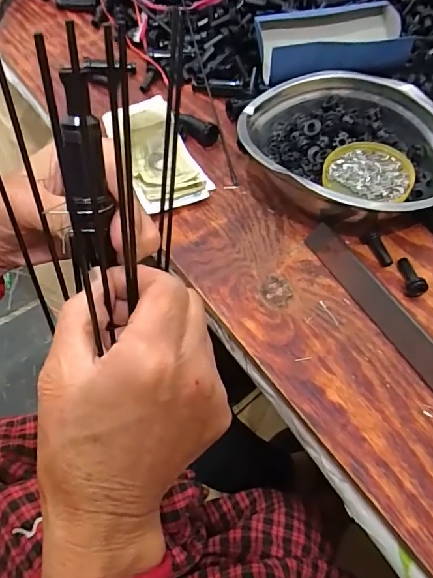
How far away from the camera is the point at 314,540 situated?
0.504 metres

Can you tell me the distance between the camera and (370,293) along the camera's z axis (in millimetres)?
403

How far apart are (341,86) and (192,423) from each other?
442 millimetres

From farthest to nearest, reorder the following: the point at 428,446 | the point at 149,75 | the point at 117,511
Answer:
the point at 149,75 → the point at 428,446 → the point at 117,511

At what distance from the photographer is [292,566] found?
0.459 meters

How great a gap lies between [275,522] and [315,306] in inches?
10.51

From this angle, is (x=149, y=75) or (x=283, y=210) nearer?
(x=283, y=210)

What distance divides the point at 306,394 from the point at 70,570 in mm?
224

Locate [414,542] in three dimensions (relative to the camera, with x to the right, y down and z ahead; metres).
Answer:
(0.133, 0.170, 0.302)

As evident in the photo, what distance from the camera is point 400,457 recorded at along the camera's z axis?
0.331 metres

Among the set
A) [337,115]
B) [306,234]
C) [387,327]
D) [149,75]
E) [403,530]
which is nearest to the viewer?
[403,530]

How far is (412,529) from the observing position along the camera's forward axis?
0.307 meters

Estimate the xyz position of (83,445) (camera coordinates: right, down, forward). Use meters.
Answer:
(-0.055, 0.064, 0.184)

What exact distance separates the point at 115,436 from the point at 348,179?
35.7 cm

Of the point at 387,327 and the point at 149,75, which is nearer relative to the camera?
the point at 387,327

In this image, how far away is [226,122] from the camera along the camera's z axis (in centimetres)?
54.7

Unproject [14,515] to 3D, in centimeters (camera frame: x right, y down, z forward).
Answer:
(-17.3, 19.4, 38.4)

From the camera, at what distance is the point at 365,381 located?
36.4cm

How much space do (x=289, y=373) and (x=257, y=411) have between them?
2.582ft

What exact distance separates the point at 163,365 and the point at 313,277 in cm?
26.5

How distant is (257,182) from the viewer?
0.493 m

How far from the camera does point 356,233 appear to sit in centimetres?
45.2

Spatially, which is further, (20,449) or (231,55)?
(231,55)
